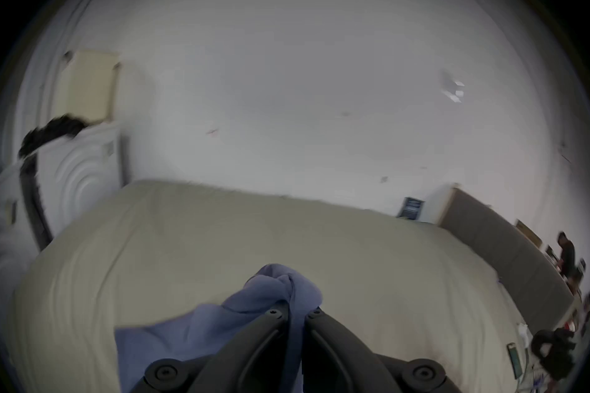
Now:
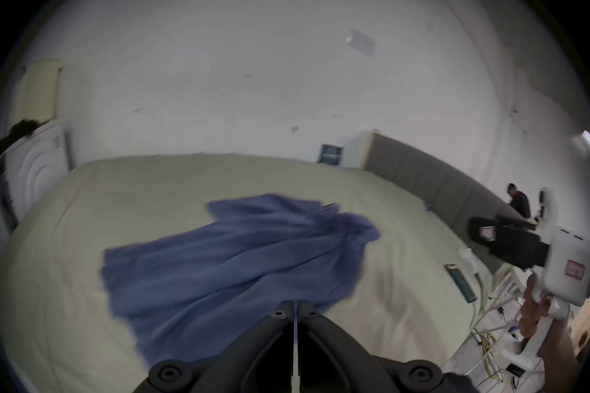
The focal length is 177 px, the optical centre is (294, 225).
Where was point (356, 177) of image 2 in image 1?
[440, 241]
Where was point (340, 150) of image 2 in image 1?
[421, 203]
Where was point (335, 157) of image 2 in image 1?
[415, 211]
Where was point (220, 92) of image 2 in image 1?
[309, 128]
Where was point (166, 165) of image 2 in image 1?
[250, 213]
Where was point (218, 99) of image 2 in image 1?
[307, 137]
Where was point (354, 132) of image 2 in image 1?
[435, 185]
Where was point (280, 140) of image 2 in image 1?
[366, 190]
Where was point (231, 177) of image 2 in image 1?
[335, 247]
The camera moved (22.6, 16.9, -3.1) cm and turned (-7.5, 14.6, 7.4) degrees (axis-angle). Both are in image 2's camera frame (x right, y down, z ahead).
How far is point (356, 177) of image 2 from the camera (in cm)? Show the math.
In image 1: (440, 241)
Lens distortion: too large to triangulate
Depth by eye ~ 97.4 cm
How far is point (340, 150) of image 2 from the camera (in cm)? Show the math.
In image 1: (421, 203)
Lens distortion: too large to triangulate
Depth by eye ~ 123.2 cm
